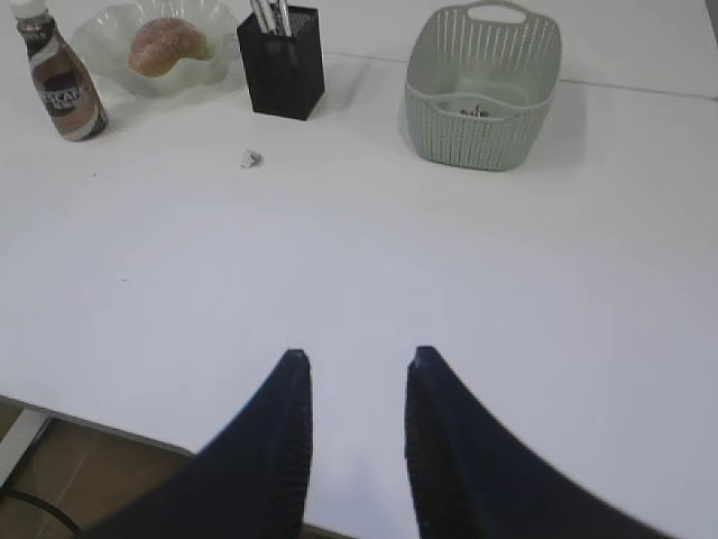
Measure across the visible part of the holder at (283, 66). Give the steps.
Real size ≈ 9.1 cm
Edge pixels: (244, 68), (320, 61)
Size in pixels = √((320 - 244)² + (68 - 61)²) = 76 px
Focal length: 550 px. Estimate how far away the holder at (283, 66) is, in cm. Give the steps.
Depth = focal length × real size / size in pixels = 550 × 9.1 / 76 = 65.9 cm
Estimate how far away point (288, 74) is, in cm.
63.3
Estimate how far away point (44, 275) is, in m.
0.514
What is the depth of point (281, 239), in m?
0.538
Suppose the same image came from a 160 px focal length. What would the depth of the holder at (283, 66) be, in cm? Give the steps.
Depth = focal length × real size / size in pixels = 160 × 9.1 / 76 = 19.2 cm
